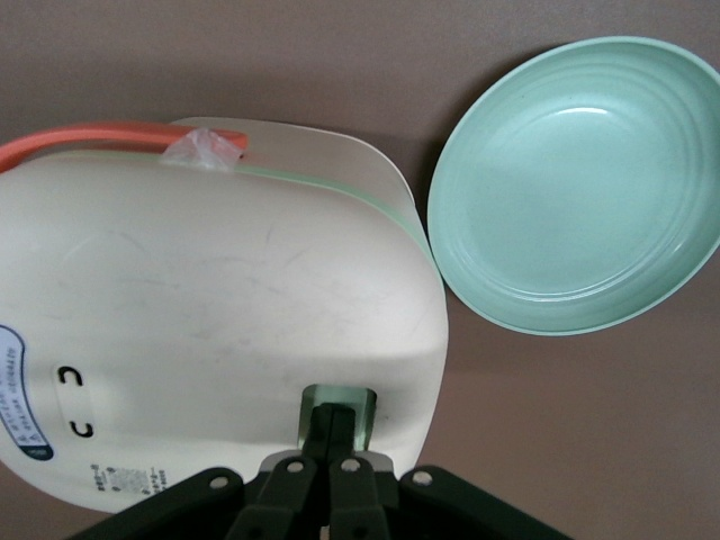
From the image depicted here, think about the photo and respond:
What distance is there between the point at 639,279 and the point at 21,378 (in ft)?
1.181

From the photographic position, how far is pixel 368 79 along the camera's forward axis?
274 mm

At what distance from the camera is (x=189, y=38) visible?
0.267 metres

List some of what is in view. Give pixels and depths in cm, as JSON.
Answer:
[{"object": "button", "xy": [339, 396], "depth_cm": 14.8}]

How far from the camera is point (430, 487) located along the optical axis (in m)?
0.098

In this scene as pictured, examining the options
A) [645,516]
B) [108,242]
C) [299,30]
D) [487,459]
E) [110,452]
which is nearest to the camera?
[108,242]

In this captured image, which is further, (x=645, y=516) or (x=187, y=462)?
(x=645, y=516)

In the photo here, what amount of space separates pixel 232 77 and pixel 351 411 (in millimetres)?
231

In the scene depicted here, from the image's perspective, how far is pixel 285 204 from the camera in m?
0.135

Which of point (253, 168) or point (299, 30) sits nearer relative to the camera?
point (253, 168)

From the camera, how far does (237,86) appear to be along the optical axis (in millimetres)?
278

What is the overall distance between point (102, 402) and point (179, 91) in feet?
0.690

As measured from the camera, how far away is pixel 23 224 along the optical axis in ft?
0.424

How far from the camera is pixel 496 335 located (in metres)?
0.358

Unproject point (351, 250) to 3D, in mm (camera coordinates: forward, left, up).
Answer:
(133, 4, 6)

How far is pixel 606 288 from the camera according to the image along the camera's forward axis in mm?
320

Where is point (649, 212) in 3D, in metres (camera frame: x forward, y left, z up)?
(0.298, -0.198, 0.041)

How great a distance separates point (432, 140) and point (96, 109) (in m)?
0.226
